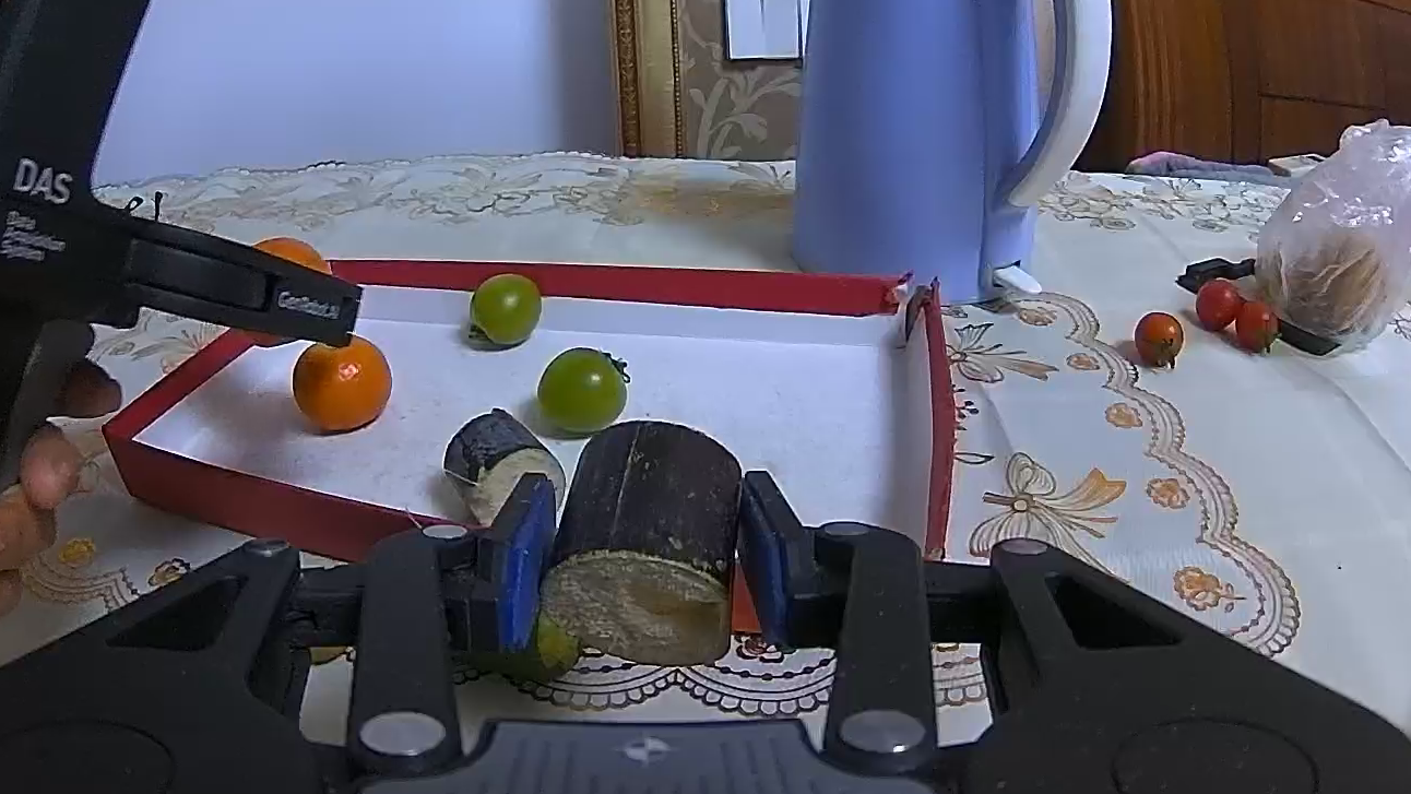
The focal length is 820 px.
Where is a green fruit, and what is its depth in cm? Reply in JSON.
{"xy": [504, 306], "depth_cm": 38.8}
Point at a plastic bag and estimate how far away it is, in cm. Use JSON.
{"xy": [1341, 247], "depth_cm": 30.0}
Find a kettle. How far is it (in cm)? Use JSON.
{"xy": [928, 158], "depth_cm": 40.0}
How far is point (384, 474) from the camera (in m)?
0.308
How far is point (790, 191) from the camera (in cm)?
61.5
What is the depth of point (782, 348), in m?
0.383
